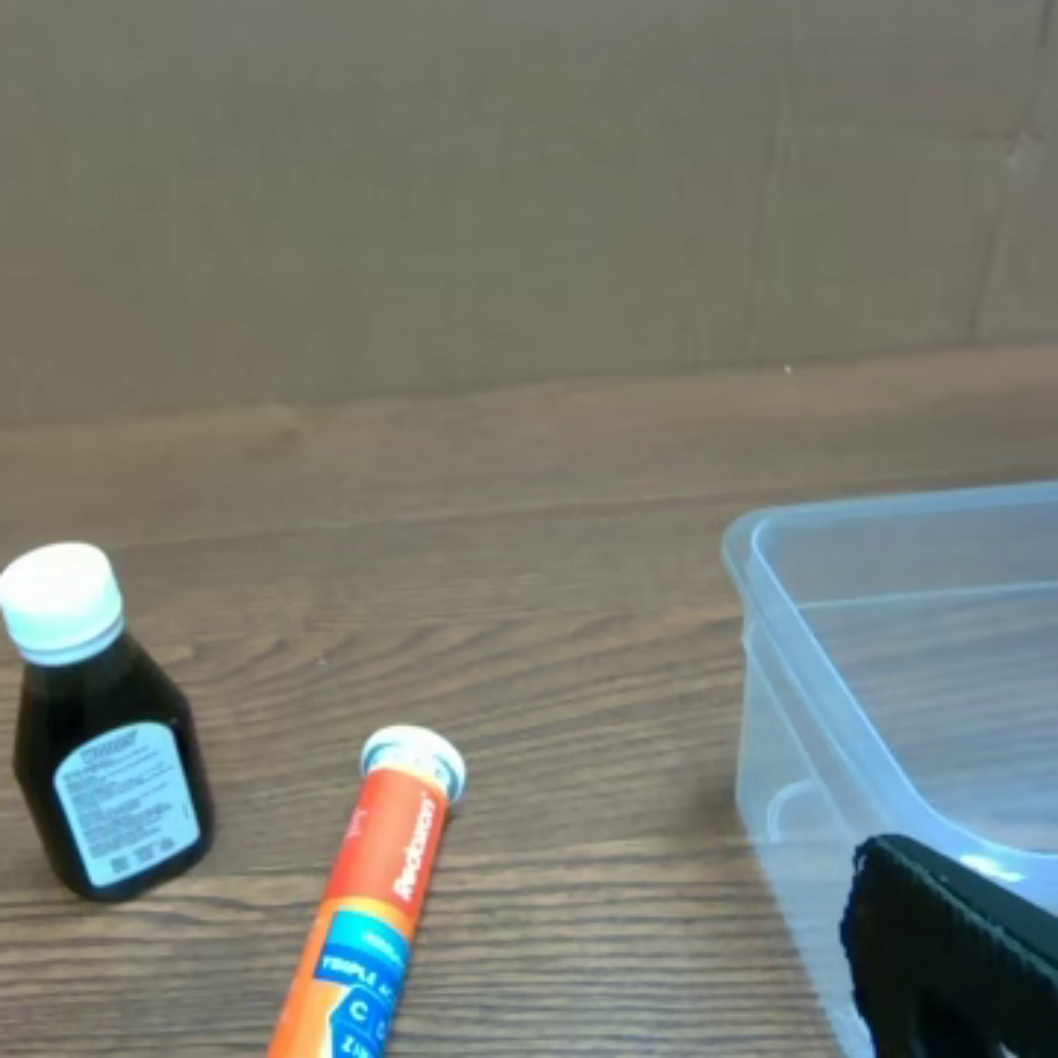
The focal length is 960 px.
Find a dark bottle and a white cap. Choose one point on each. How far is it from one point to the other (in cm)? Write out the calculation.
Dark bottle: at (107, 750), depth ~ 26.7 cm
White cap: at (63, 601), depth ~ 25.2 cm
Gap in the image plane ~ 4.4 cm
Depth gap = 26.7 - 25.2 = 1.5 cm
Total distance = sqrt(gap in the image plane**2 + depth gap**2) = sqrt(4.4**2 + 1.5**2) = 4.6 cm
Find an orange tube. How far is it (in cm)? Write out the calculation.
Pixel: (357, 959)
Edge pixels: (326, 886), (419, 915)
Apparent size = sqrt((419 - 326)**2 + (915 - 886)**2) = 97 px
Real size ~ 2.6 cm
Distance from the camera = focal length * real size / apparent size = 960 * 2.6 / 97 = 25.7 cm
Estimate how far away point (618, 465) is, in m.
0.51
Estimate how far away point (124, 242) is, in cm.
56.0
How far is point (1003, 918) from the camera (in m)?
0.07
